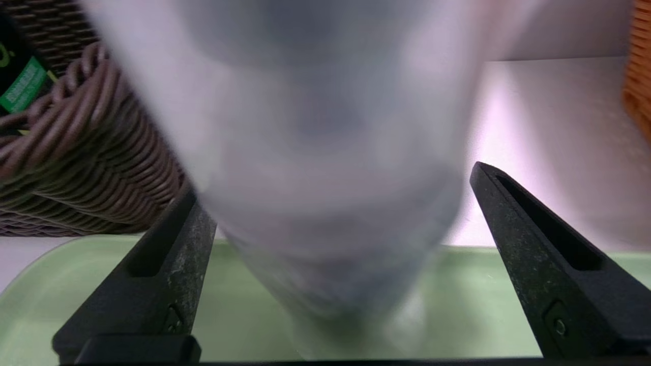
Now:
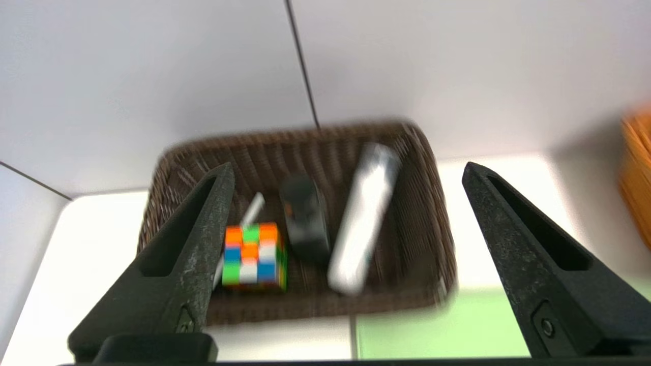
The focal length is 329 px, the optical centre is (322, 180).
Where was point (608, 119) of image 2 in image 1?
out of view
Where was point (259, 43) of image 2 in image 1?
out of view
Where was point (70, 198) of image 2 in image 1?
out of view
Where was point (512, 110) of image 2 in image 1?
out of view
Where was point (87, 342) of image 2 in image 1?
on the gripper
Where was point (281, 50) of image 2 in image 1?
out of view
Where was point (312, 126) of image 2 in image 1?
out of view
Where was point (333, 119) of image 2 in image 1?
out of view
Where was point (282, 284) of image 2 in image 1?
out of view
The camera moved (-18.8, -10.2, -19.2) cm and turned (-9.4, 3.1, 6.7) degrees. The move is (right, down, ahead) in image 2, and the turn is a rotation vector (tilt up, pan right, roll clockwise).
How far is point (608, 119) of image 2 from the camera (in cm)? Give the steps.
Same point in image 1: out of view, so can't triangulate
Depth by eye ≈ 37.9 cm
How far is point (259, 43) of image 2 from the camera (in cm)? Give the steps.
Same point in image 1: out of view, so can't triangulate
Depth by eye ≈ 28.1 cm
